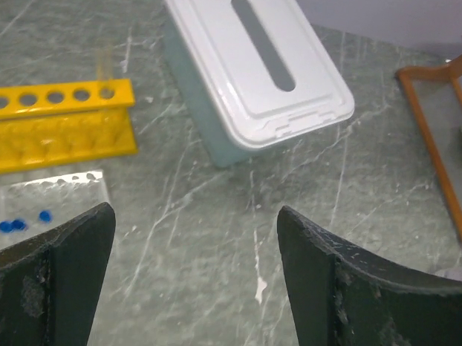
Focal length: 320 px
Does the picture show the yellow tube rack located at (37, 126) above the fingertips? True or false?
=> True.
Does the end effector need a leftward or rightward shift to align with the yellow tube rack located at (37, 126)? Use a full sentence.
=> The yellow tube rack located at (37, 126) is positioned to the gripper's left.
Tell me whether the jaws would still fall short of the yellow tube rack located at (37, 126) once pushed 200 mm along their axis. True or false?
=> True
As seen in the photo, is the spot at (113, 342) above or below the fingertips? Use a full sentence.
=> The spot at (113, 342) appears below the fingertips in the photo.
